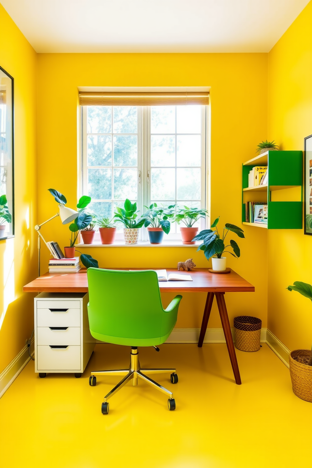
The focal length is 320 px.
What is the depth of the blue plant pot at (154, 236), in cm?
296.9
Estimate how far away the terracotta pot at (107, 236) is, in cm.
296.1
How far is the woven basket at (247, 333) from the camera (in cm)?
284.0
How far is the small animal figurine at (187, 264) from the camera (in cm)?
282.6
